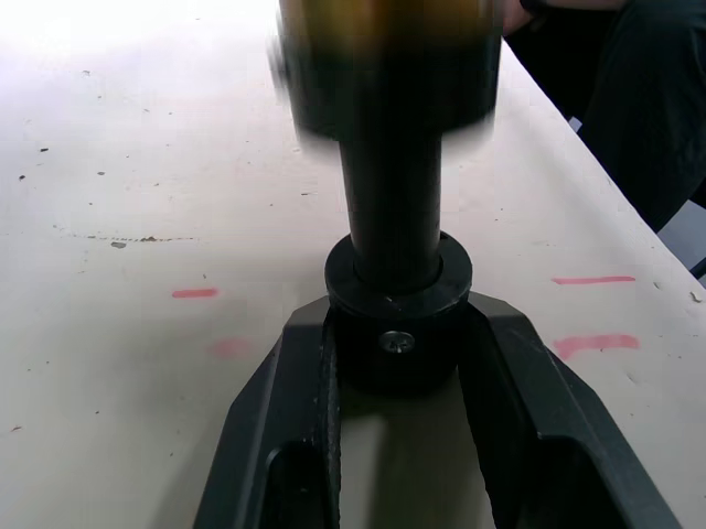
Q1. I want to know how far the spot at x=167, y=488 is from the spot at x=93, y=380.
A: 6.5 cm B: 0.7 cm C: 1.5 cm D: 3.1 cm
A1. D

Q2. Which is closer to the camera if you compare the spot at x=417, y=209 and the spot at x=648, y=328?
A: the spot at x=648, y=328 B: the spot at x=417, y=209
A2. B

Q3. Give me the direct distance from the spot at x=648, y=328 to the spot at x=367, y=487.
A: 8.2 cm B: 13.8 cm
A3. A

